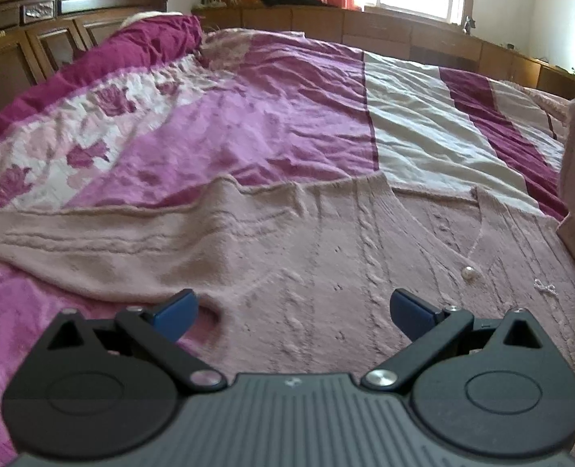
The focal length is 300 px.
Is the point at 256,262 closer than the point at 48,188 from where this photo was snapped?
Yes

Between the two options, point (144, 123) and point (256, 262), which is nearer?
point (256, 262)

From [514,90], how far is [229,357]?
3.851 ft

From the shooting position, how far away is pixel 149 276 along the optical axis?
25.4 centimetres

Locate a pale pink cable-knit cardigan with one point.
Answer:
[330,252]

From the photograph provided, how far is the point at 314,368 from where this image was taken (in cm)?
20.1

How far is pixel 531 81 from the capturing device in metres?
1.523

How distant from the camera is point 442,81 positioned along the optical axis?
2.746 ft

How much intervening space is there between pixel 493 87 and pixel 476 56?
1553 millimetres

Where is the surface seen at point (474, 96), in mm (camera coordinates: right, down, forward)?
(622, -449, 782)

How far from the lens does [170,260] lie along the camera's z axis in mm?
270

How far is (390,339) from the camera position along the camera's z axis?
0.715 ft

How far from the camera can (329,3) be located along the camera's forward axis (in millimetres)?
1853

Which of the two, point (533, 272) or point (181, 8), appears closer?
point (533, 272)

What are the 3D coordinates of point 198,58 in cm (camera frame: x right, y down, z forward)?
(-36.0, -69.2, 101.4)

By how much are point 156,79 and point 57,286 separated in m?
0.767

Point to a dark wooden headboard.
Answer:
(26, 30)

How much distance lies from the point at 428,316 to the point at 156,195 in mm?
347

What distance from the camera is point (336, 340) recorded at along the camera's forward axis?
0.726 ft
